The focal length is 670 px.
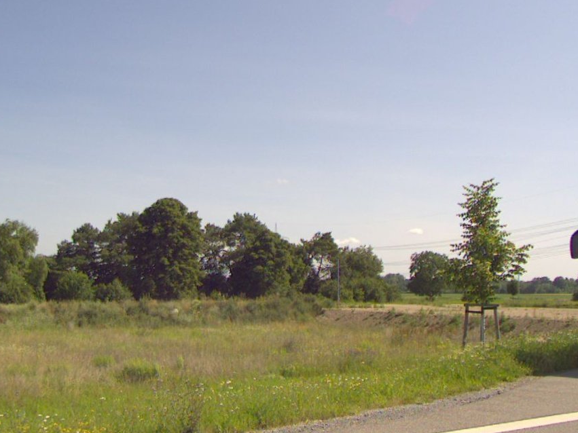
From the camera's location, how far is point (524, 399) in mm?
8355

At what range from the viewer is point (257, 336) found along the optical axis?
4092 cm

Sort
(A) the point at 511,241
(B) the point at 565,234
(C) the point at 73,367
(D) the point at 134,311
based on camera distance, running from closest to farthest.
(B) the point at 565,234, (A) the point at 511,241, (C) the point at 73,367, (D) the point at 134,311

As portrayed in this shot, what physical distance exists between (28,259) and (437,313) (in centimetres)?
4554

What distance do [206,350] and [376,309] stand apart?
30.3 meters

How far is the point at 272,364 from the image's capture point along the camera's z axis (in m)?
28.0

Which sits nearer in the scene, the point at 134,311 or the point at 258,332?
the point at 258,332

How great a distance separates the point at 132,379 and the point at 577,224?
51.4 ft

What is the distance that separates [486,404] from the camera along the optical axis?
26.3ft

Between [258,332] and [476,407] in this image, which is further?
[258,332]

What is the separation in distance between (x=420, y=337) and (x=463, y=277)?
27.0 metres

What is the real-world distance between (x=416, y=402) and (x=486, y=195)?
355 inches

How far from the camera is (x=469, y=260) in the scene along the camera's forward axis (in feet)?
52.7

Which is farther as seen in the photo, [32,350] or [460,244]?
[32,350]

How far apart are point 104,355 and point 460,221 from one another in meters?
16.8

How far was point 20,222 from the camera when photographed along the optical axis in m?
73.6

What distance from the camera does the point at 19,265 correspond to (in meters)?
72.3

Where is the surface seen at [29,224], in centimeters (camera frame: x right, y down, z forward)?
(-3039, 83, 7491)

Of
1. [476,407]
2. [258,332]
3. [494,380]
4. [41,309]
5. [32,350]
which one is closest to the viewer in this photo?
[476,407]

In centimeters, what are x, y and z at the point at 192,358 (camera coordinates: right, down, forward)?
(-415, 584, 2806)

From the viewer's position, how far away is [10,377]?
20.8 metres

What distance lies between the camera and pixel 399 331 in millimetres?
43347

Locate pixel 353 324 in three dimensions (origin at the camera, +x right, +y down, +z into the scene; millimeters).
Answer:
(4861, 8179, 52982)
